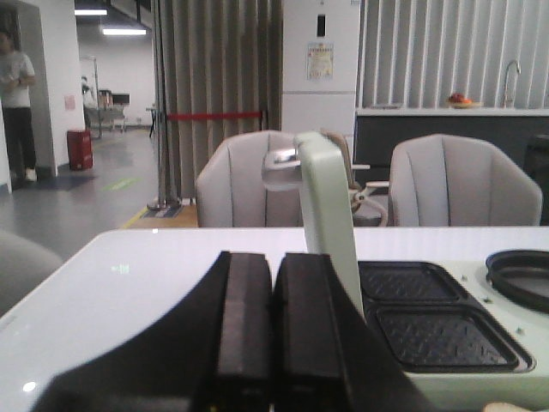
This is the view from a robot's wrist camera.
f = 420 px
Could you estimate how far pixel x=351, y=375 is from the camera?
7.1 cm.

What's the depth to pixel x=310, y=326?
8.3 cm.

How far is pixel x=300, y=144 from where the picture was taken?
41.2 cm.

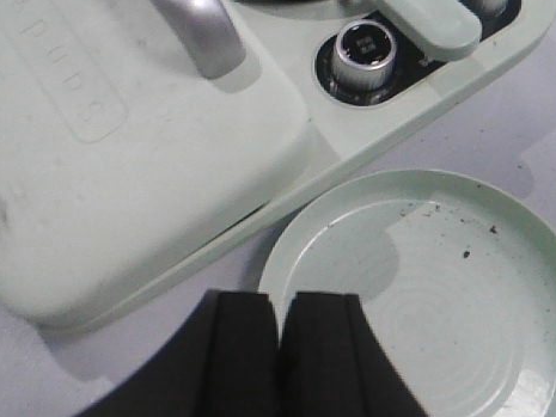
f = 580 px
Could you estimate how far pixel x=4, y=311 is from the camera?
33.9 cm.

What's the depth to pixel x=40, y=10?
28.2 cm.

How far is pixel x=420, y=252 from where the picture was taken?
34.5 cm.

